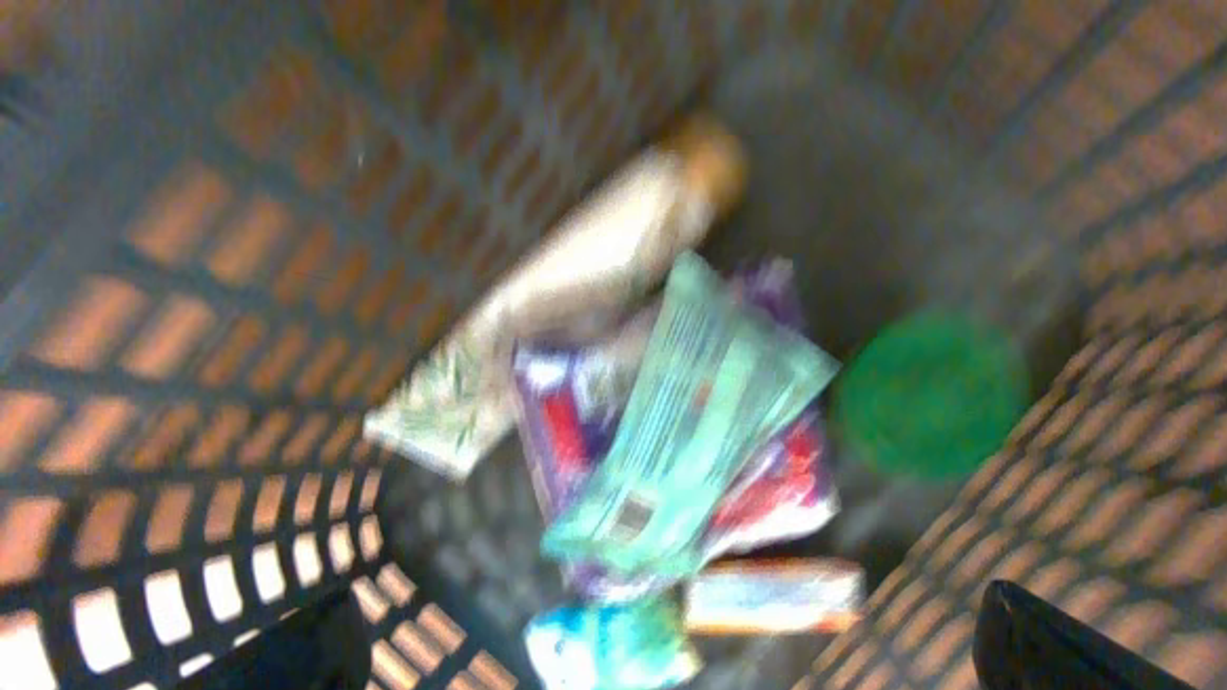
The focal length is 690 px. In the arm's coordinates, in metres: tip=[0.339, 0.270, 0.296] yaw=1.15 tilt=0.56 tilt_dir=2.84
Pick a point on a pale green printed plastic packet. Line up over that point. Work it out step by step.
Pale green printed plastic packet: pixel (732, 372)
Spot straight below the gripper: (707, 511)
Gap right in the image: about 0.010 m
Gap up in the image: about 0.054 m
Image right, in the arm's axes = (cos(yaw), sin(yaw)) = (cos(1.15), sin(1.15)) = (0.408, 0.913)
Image up, in the arm's axes = (-sin(yaw), cos(yaw)) = (-0.913, 0.408)
Move = gap right * image right + gap up * image up = 0.010 * (0.408, 0.913) + 0.054 * (-0.913, 0.408) = (-0.045, 0.031) m
Goal = tip + move = (0.339, 0.270) + (-0.045, 0.031) = (0.294, 0.301) m
Distance to move = sqrt((-0.045)^2 + 0.031^2) = 0.055 m
Lined up to begin with (within 0.02 m)? 0.055 >= 0.02, so no
